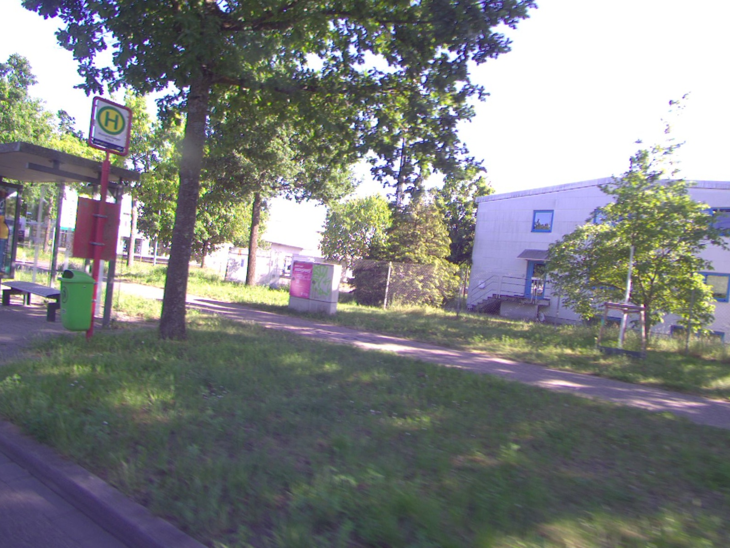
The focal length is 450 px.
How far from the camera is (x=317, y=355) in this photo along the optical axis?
692cm

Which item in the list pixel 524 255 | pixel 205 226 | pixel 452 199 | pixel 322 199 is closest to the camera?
pixel 322 199

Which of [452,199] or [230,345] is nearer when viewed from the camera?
[230,345]

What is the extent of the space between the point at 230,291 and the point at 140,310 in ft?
18.5

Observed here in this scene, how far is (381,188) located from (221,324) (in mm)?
4288

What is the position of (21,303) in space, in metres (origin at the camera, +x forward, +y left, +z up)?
(9.15, 6.76, -0.57)

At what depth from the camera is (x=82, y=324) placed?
5.78 metres

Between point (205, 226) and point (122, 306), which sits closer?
point (122, 306)

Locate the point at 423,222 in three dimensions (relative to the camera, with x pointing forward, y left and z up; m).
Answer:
(19.23, -2.51, 2.11)

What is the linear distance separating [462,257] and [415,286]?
13.2m

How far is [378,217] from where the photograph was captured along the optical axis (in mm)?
48932

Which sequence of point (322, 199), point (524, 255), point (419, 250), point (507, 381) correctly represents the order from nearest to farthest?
point (507, 381) < point (322, 199) < point (419, 250) < point (524, 255)

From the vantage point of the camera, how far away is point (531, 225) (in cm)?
2539

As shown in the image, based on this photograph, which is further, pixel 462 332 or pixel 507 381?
pixel 462 332

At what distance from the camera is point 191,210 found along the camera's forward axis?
6663 mm

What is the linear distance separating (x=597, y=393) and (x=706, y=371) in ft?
13.8

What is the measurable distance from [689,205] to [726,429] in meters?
5.94

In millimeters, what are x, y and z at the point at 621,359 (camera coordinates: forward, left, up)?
(9330, -5458, -1750)

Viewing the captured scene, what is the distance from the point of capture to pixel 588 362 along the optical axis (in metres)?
8.75

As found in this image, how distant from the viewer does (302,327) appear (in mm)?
10242

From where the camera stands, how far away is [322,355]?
692 cm

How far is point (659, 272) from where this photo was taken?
13511 millimetres

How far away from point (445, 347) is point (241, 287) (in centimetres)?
1004
